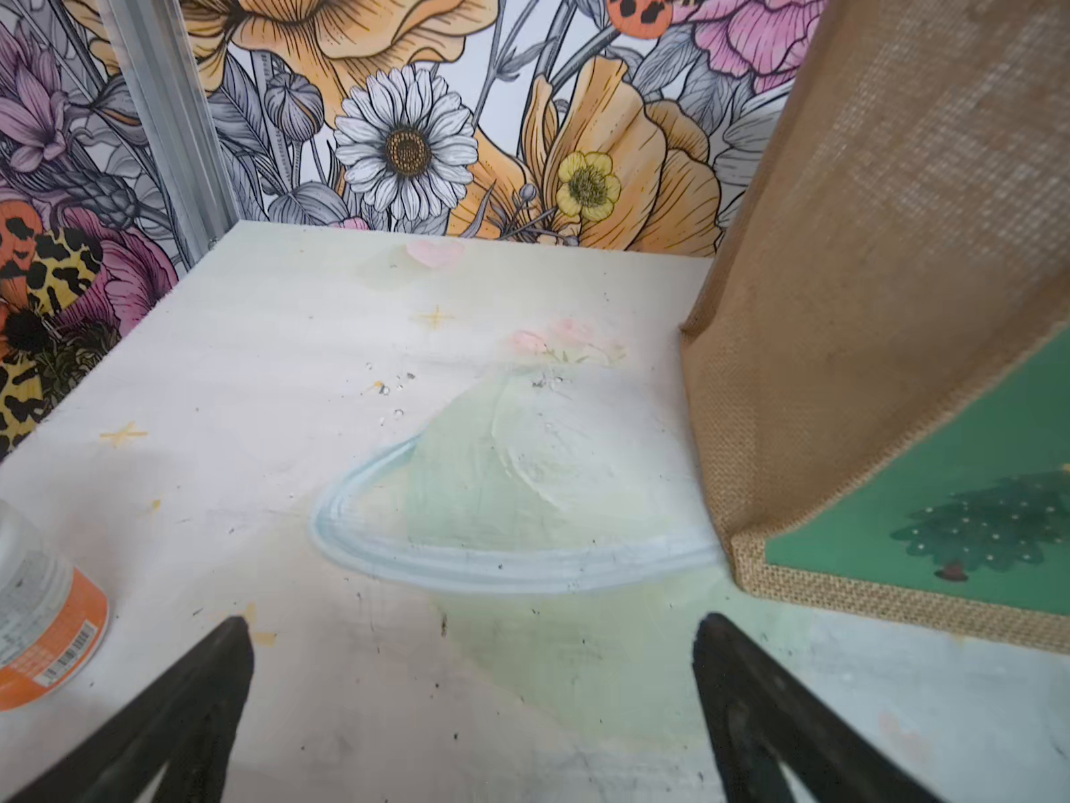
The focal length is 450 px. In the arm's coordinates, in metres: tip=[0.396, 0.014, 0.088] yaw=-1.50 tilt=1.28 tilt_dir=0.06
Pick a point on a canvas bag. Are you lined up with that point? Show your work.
Canvas bag: pixel (931, 235)
Spot straight below the gripper: (469, 736)
Gap right in the image ≈ 0.121 m
Gap up in the image ≈ 0.084 m
Image right, in the arm's axes = (cos(yaw), sin(yaw)) = (cos(-1.50), sin(-1.50)) = (0.071, -0.997)
Image up, in the arm's axes = (-sin(yaw), cos(yaw)) = (0.997, 0.071)
Move = gap right × image right + gap up × image up = 0.121 × (0.071, -0.997) + 0.084 × (0.997, 0.071) = (0.092, -0.115) m
Target = tip + move = (0.396, 0.014) + (0.092, -0.115) = (0.488, -0.101) m
Distance to move = √(0.092² + (-0.115)²) = 0.147 m
Lined up (within 0.02 m)? 0.147 ≥ 0.02, so no
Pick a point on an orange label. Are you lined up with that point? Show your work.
Orange label: pixel (62, 648)
Spot straight below the gripper: (469, 736)
Gap right in the image ≈ -0.137 m
Gap up in the image ≈ 0.019 m
Image right, in the arm's axes = (cos(yaw), sin(yaw)) = (cos(-1.50), sin(-1.50)) = (0.071, -0.997)
Image up, in the arm's axes = (-sin(yaw), cos(yaw)) = (0.997, 0.071)
Move = gap right × image right + gap up × image up = -0.137 × (0.071, -0.997) + 0.019 × (0.997, 0.071) = (0.009, 0.138) m
Target = tip + move = (0.396, 0.014) + (0.009, 0.138) = (0.405, 0.152) m
Distance to move = √(0.009² + 0.138²) = 0.138 m
Lined up (within 0.02 m)? 0.138 ≥ 0.02, so no
